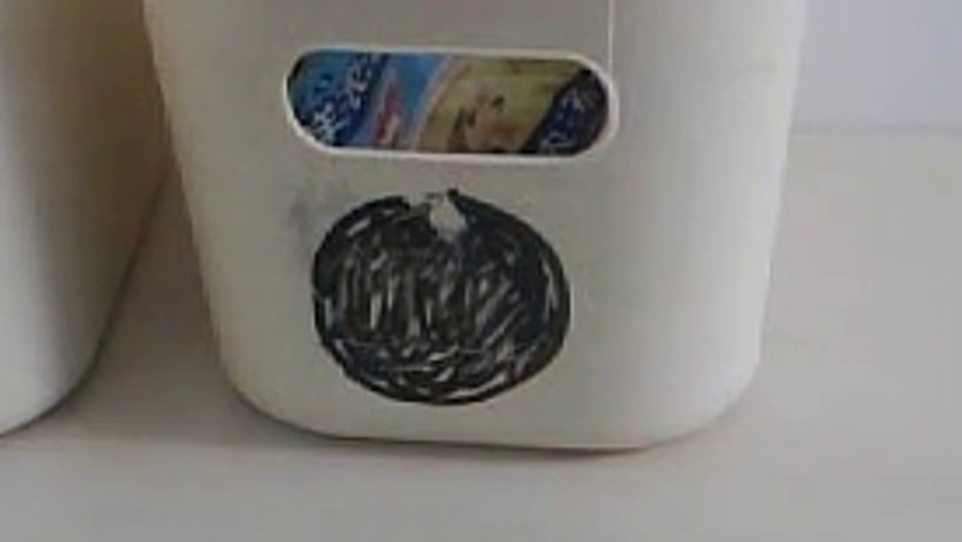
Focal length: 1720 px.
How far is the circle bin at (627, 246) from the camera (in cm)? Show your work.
True span ~ 15.7 cm
Edge pixels: (169, 99), (792, 99)
Span in pixels = 792 - 169 = 623 px
Distance = focal length * true span / span in pixels = 1720 * 15.7 / 623 = 43.3 cm
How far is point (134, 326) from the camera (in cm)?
53.5
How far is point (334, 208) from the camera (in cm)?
43.7
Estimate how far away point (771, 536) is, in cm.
44.4
